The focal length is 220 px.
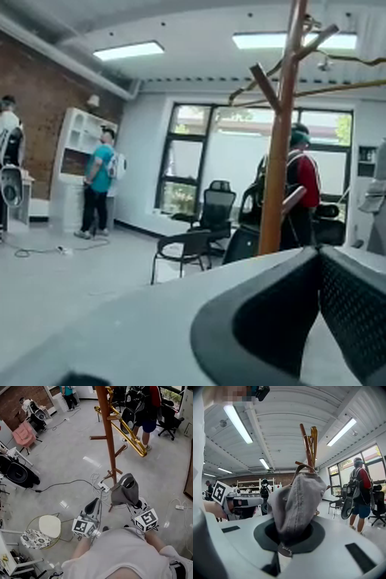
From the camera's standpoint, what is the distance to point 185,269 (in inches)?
120.30

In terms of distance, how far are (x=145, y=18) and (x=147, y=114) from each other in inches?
101.57

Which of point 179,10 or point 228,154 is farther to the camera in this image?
point 228,154

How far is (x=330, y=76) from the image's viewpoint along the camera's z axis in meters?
2.541

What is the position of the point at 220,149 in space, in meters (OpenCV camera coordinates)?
(0.468, -0.749, 4.037)

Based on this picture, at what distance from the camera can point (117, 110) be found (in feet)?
16.096

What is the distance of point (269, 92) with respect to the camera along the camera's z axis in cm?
31.6

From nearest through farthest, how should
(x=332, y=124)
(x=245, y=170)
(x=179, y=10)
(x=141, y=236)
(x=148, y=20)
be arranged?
(x=179, y=10)
(x=148, y=20)
(x=332, y=124)
(x=245, y=170)
(x=141, y=236)

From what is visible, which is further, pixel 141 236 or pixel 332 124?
pixel 141 236

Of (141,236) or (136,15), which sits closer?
(136,15)

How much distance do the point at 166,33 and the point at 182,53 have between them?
1.746 ft

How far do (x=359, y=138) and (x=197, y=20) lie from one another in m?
2.856

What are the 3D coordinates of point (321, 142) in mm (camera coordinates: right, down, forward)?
(1994, -763, 3113)

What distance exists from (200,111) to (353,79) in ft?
9.588

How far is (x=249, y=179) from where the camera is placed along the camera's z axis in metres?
3.768

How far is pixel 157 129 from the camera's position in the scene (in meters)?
4.587

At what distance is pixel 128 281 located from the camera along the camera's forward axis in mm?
2631

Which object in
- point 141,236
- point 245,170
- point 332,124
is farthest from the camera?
point 141,236

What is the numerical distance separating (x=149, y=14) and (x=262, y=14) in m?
1.247

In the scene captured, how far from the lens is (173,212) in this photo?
461.2cm

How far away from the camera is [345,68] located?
2230 mm

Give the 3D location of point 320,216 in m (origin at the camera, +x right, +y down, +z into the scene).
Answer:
(1.115, 0.268, 1.859)

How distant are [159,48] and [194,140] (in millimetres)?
2073
